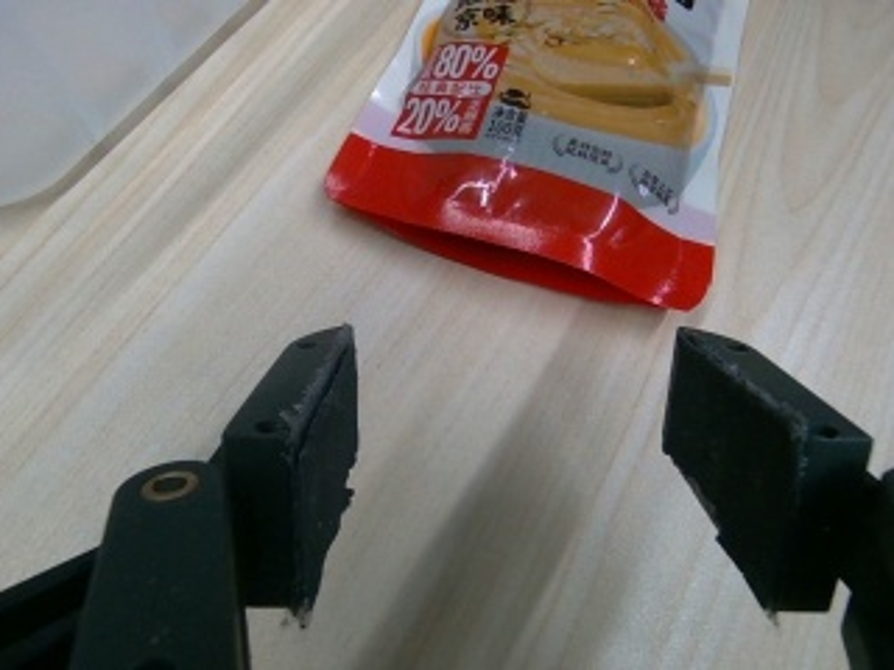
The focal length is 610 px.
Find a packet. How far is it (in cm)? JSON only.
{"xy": [529, 157], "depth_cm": 13.4}
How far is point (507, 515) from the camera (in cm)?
12.4
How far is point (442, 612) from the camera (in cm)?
11.6
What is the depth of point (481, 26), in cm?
15.1
